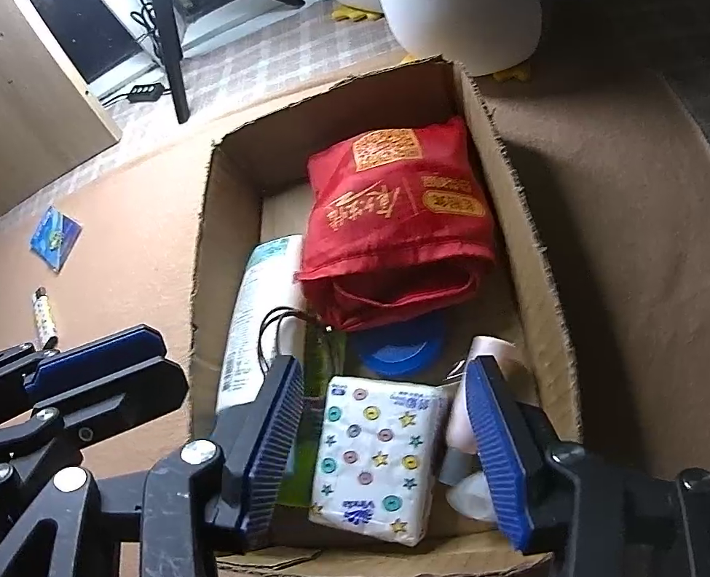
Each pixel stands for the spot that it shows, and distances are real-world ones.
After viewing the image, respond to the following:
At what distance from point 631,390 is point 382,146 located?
187 mm

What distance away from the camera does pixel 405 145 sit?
23.4cm

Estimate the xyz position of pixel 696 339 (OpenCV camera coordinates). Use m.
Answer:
(0.177, 0.031, 0.185)

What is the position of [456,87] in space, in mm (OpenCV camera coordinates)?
(61, -121, 248)

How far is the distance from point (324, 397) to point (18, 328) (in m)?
0.423

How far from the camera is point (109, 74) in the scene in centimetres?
53.1

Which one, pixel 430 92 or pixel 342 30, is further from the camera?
pixel 342 30

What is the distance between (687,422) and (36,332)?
1.817 feet

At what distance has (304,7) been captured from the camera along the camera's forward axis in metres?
0.440

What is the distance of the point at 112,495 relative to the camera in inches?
2.85

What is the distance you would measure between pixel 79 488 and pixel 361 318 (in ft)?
0.552

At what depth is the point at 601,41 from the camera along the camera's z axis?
27.6 centimetres

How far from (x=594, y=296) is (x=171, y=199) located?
34.6 centimetres

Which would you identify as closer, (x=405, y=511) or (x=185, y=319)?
(x=405, y=511)

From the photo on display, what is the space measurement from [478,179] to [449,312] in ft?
0.258

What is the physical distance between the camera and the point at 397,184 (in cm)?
22.2

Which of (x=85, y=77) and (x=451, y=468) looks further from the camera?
(x=85, y=77)

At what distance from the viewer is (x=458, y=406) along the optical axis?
0.197 metres

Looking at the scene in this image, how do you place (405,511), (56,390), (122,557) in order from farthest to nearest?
(122,557) > (405,511) > (56,390)

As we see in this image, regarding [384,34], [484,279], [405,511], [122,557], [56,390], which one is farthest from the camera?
[384,34]

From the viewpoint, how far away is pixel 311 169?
0.919 ft

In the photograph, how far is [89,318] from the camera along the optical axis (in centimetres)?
36.4

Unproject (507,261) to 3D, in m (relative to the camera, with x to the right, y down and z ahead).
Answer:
(0.082, -0.014, 0.233)
